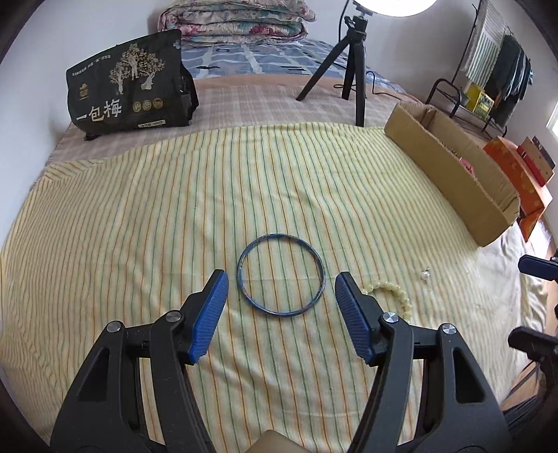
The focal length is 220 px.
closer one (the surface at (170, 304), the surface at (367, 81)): surface at (170, 304)
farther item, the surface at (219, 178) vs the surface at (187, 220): surface at (219, 178)
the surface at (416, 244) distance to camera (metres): 0.195
